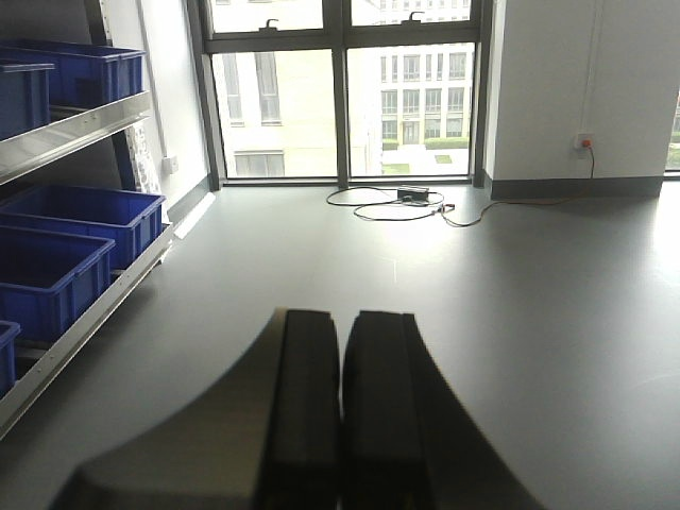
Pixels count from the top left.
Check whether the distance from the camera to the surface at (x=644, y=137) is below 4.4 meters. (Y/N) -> Y
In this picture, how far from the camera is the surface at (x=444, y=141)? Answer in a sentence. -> The surface at (x=444, y=141) lies at roughly 3.3 meters from the camera.
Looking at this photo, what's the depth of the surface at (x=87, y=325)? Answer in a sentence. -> The surface at (x=87, y=325) has a depth from the camera of 1.5 meters.
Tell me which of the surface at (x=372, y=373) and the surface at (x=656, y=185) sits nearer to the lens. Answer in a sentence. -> Weighing the surface at (x=372, y=373) against the surface at (x=656, y=185) for camera distance, the nearer is the surface at (x=372, y=373).
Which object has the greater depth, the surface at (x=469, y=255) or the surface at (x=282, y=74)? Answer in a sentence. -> Between the surface at (x=282, y=74) and the surface at (x=469, y=255), the one that lies farther from the camera is the surface at (x=282, y=74).
